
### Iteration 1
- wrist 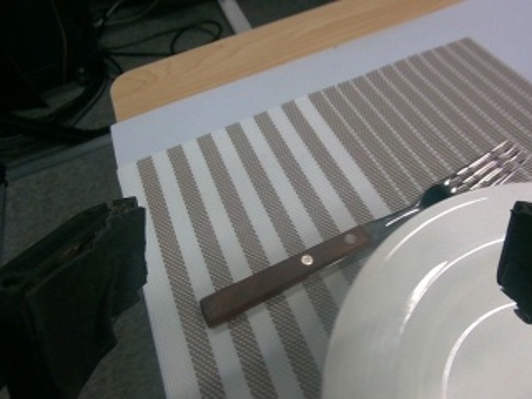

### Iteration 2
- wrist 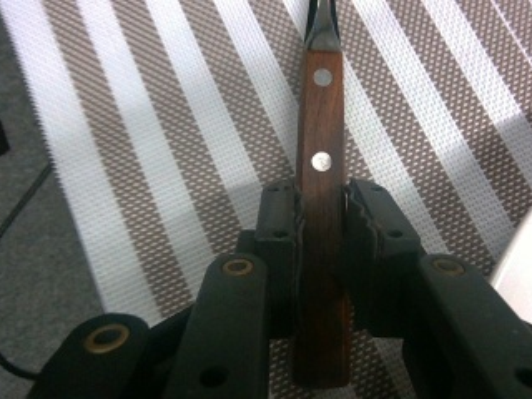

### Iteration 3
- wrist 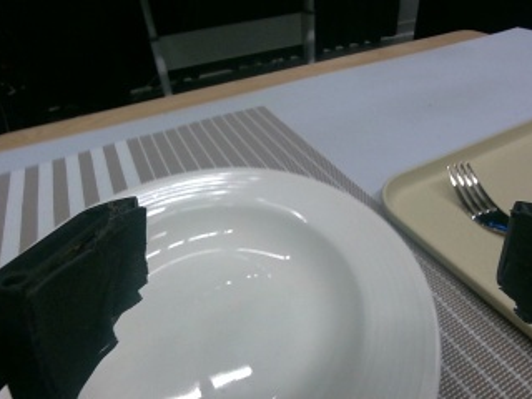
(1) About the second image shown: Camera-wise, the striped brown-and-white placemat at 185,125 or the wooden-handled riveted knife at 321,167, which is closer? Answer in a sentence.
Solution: The striped brown-and-white placemat at 185,125 and the wooden-handled riveted knife at 321,167 differ in depth, and the closer of them is the wooden-handled riveted knife.
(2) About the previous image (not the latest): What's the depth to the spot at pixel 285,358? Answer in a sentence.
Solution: The spot at pixel 285,358 lies at roughly 0.092 m from the camera.
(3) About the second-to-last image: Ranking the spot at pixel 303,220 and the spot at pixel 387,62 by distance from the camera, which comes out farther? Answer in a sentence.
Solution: Between the spot at pixel 303,220 and the spot at pixel 387,62, the greater distance from the camera belongs to the spot at pixel 387,62.
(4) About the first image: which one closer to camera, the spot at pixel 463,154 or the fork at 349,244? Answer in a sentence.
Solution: Comparing the spot at pixel 463,154 and the fork at 349,244, the smaller distance from the camera belongs to the fork at 349,244.
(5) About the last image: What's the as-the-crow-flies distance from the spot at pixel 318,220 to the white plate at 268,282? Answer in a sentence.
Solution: The spot at pixel 318,220 and the white plate at 268,282 are 0.046 m apart.
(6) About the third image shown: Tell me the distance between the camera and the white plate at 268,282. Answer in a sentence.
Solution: In camera coordinates, the white plate at 268,282 has a depth of 0.208 m.
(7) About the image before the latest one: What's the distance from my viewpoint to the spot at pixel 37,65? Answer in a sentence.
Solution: The image puts the spot at pixel 37,65 at a depth of 0.130 m.
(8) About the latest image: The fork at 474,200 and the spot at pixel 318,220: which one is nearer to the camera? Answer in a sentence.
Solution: Of the two, the fork at 474,200 and the spot at pixel 318,220, the one nearest the camera is the spot at pixel 318,220.
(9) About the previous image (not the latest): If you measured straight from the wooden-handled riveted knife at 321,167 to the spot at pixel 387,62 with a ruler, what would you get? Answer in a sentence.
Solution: The Euclidean distance from the wooden-handled riveted knife at 321,167 to the spot at pixel 387,62 measures 0.054 m.
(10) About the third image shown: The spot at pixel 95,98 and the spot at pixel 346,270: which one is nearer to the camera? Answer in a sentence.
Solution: Between the spot at pixel 95,98 and the spot at pixel 346,270, the one more in the foreground is the spot at pixel 346,270.
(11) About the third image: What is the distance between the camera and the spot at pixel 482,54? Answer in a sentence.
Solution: The spot at pixel 482,54 has a depth from the camera of 0.496 m.
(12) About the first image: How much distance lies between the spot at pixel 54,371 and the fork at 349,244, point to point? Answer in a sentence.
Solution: A string stretched from the spot at pixel 54,371 to the fork at 349,244 would measure 0.158 m.
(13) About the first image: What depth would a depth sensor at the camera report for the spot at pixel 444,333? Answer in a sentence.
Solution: From the look of it, the spot at pixel 444,333 is 0.159 m from the camera.
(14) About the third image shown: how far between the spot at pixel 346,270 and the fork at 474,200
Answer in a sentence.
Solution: Taking depth into account, the spot at pixel 346,270 and the fork at 474,200 are 0.127 m apart.
